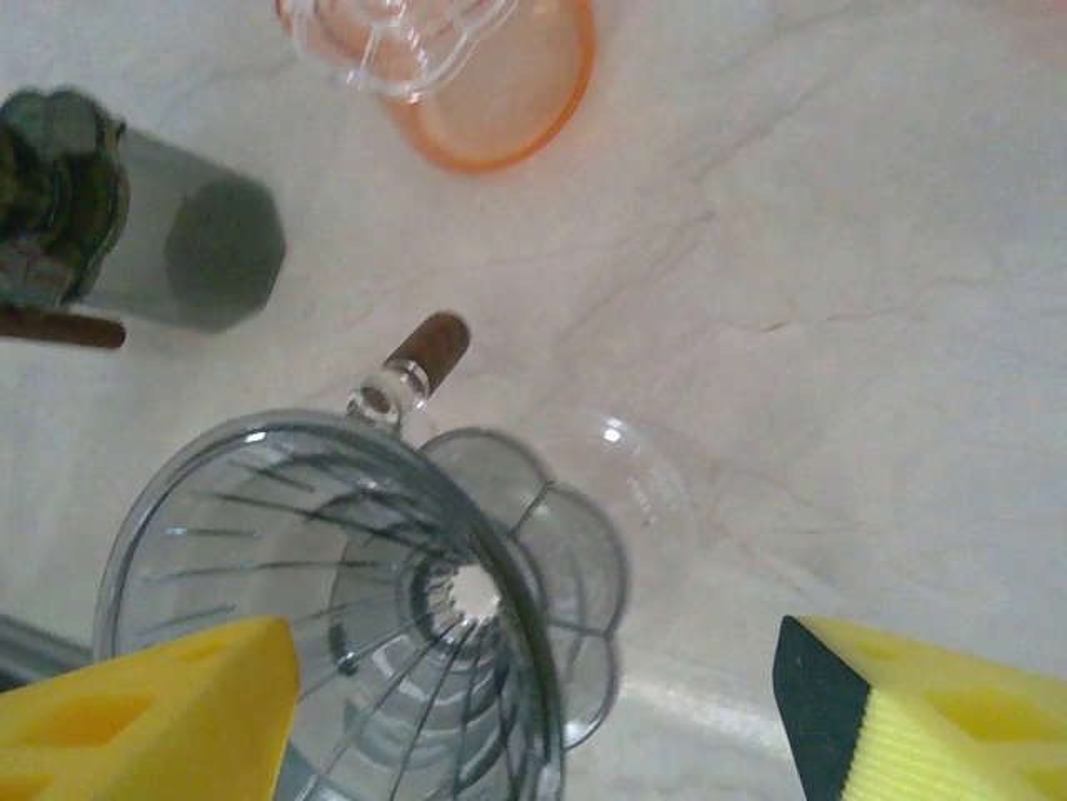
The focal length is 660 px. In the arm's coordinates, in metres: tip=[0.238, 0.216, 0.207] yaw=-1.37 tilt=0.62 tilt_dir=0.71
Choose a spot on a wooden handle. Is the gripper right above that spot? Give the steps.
Wooden handle: pixel (69, 324)
Going straight down, the gripper lands at: (556, 632)
Gap right in the image ≈ -0.312 m
Gap up in the image ≈ 0.098 m
Image right, in the arm's axes = (cos(yaw), sin(yaw)) = (cos(-1.37), sin(-1.37)) = (0.199, -0.980)
Image up, in the arm's axes = (-sin(yaw), cos(yaw)) = (0.980, 0.199)
Move = gap right · image right + gap up · image up = -0.312 · (0.199, -0.980) + 0.098 · (0.980, 0.199) = (0.034, 0.325) m
Target = tip + move = (0.238, 0.216) + (0.034, 0.325) = (0.272, 0.541) m
Distance to move = √(0.034² + 0.325²) = 0.327 m
Lined up (within 0.02 m)? 0.327 ≥ 0.02, so no
